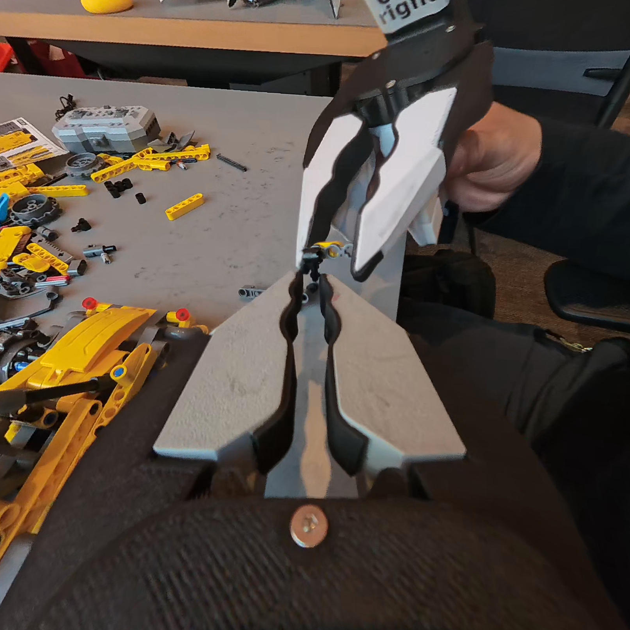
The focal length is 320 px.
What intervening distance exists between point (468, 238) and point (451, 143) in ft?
3.603

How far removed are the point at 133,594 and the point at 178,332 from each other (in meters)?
0.155

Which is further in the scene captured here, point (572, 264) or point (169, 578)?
point (572, 264)

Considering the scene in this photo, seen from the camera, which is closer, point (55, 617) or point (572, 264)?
point (55, 617)

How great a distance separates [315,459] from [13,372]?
181 mm

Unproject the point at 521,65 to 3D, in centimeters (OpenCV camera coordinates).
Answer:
(50.5, -61.0, 75.3)

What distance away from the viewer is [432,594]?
0.146ft

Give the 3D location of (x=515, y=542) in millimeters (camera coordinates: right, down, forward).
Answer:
(32, 36, 51)

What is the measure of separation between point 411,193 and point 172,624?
14.1cm

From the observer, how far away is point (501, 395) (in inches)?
11.03

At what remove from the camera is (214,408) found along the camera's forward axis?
0.074 m

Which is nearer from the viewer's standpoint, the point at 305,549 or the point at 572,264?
the point at 305,549

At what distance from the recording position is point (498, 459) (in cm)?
6.4

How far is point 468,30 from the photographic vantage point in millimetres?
156

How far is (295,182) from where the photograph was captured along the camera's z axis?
32.8 centimetres

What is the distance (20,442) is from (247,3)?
593 millimetres

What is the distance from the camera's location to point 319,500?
2.12 inches

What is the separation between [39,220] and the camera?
0.947 feet

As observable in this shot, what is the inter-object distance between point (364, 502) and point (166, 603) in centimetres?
3.1

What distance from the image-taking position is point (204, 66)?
483 millimetres

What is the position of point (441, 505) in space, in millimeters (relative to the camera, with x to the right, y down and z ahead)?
(21, 31, 54)
